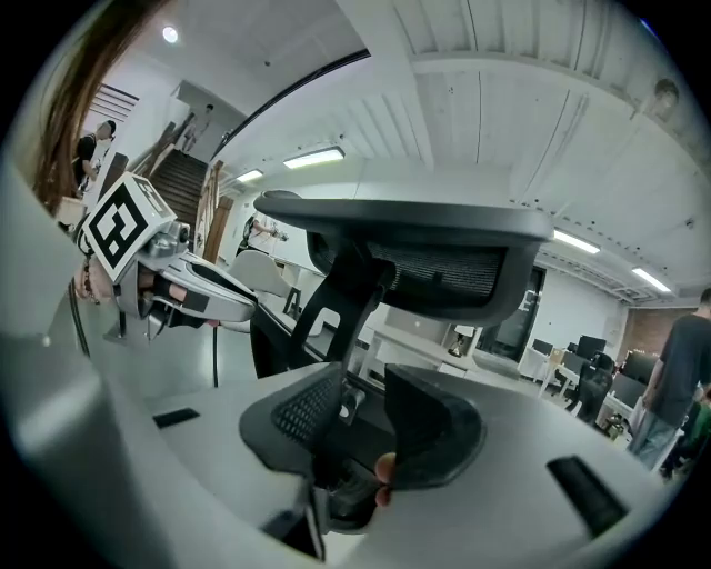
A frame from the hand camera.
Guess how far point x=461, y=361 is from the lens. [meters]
Around 1.214m.
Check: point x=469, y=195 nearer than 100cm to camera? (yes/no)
No
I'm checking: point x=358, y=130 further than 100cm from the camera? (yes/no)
Yes
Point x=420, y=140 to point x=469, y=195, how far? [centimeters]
About 80.9cm, straight-line.
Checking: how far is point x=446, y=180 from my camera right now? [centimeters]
Point x=446, y=180 sits about 173.1cm away.
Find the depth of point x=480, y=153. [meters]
Roughly 1.420m from the viewpoint.
